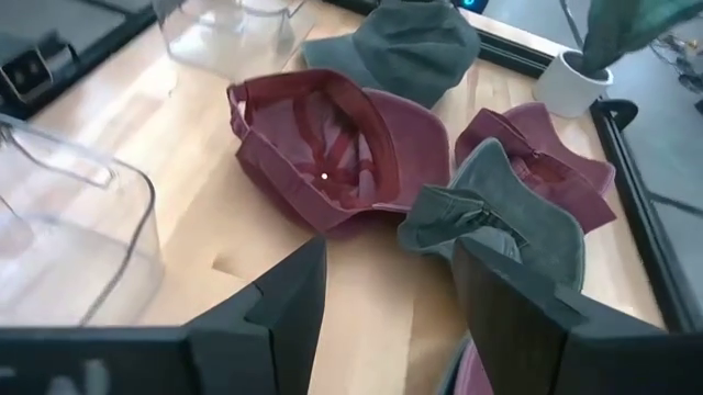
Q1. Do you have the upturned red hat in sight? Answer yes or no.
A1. Yes.

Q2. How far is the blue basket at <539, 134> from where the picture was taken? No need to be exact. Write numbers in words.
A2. Not visible.

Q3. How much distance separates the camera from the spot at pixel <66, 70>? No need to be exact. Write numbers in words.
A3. Four hundred four millimetres.

